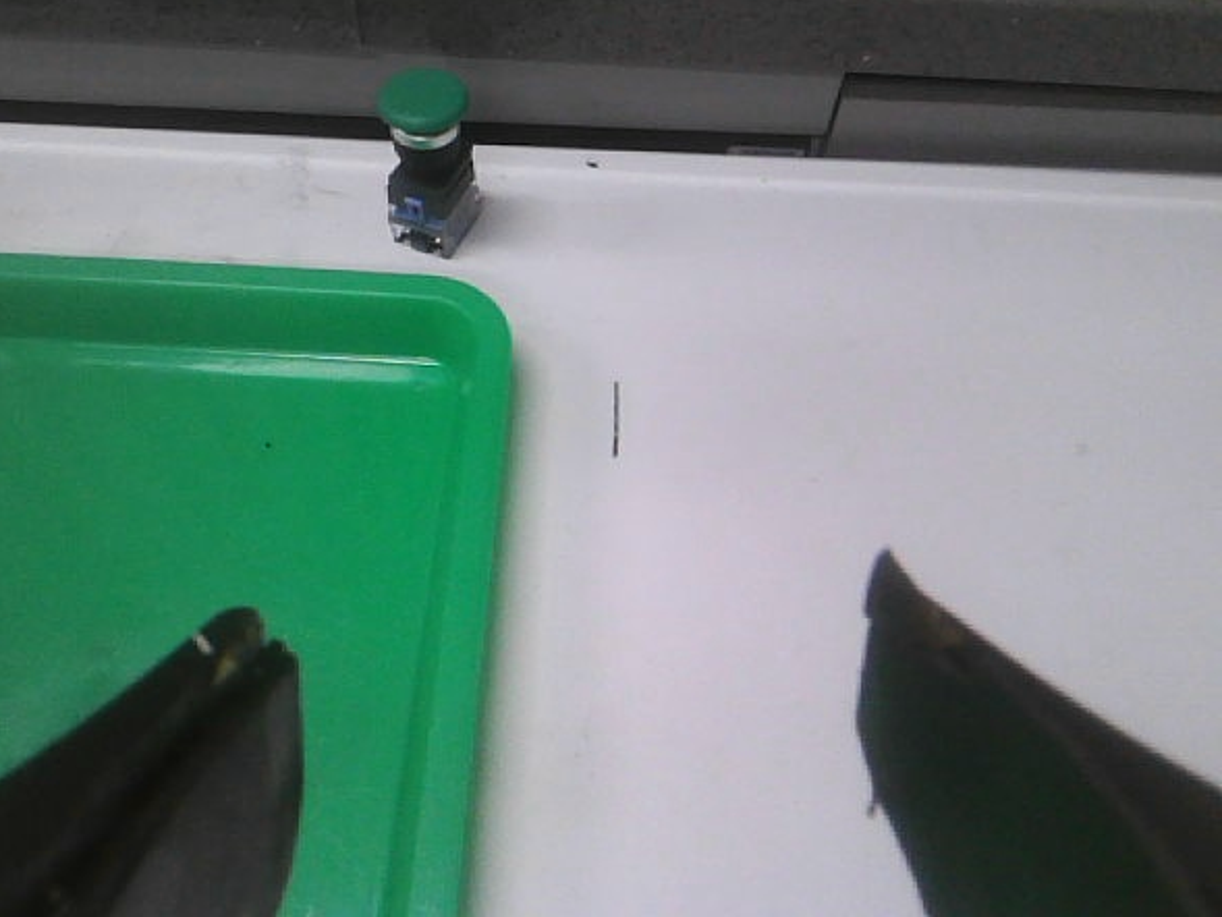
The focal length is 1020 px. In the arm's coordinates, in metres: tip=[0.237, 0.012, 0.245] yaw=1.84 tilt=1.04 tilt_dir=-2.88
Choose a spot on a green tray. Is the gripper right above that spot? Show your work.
Green tray: at (140, 449)
Where the gripper would land: below the picture
Offset right in the picture ≈ -0.167 m
Offset up in the picture ≈ 0.189 m
Picture right, in the arm's axes = (cos(yaw), sin(yaw)) = (cos(1.84), sin(1.84)) = (-0.266, 0.964)
Picture up, in the arm's axes = (-sin(yaw), cos(yaw)) = (-0.964, -0.266)
Move = offset right · picture right + offset up · picture up = -0.167 · (-0.266, 0.964) + 0.189 · (-0.964, -0.266) = (-0.138, -0.211) m
Target = tip + move = (0.237, 0.012) + (-0.138, -0.211) = (0.099, -0.199) m
Distance to move = √((-0.138)² + (-0.211)²) = 0.252 m
Lined up (within 0.02 m)? 0.252 ≥ 0.02, so no
